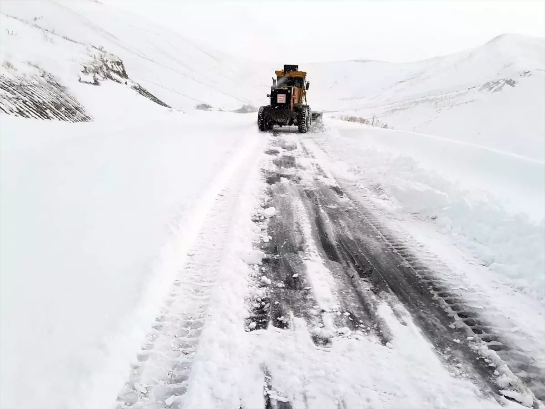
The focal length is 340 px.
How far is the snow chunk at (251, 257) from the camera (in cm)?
368.6
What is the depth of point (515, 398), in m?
2.189
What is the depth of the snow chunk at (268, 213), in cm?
498.0
